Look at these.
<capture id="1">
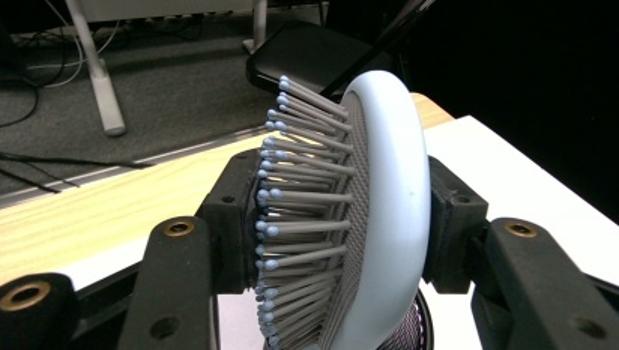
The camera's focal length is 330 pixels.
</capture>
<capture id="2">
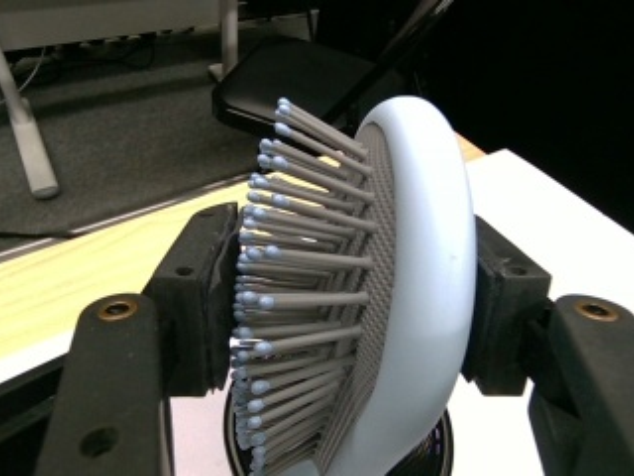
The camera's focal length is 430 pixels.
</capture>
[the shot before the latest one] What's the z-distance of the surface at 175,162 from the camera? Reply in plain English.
The z-distance from the camera to the surface at 175,162 is 37 centimetres.
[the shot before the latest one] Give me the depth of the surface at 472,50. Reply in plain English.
The photo places the surface at 472,50 at a depth of 110 centimetres.
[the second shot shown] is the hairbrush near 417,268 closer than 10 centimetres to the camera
Yes
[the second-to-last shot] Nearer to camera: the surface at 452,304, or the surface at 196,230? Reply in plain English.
The surface at 452,304 and the surface at 196,230 differ in depth, and the closer of them is the surface at 196,230.
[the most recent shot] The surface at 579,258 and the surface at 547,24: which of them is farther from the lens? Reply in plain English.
Comparing the surface at 547,24 and the surface at 579,258, the more distant object is the surface at 547,24.
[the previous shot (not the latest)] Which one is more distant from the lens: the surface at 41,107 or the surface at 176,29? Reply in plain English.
Of the surface at 41,107 and the surface at 176,29, the camera is farther from the surface at 176,29.
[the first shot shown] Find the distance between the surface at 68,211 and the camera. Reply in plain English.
The surface at 68,211 sits 31 centimetres from the camera.
